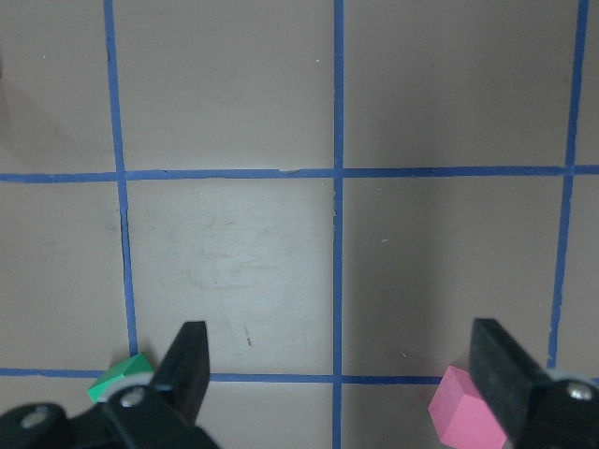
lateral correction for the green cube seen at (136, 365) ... left
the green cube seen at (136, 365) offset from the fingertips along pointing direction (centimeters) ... 30.4
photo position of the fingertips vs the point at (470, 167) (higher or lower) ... lower
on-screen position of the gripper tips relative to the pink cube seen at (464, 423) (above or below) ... above
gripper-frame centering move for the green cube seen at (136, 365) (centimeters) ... 21.4 left, then 19.1 down
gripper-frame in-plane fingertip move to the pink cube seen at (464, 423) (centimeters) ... 14.2 right, then 21.7 down
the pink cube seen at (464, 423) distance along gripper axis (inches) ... 9.6
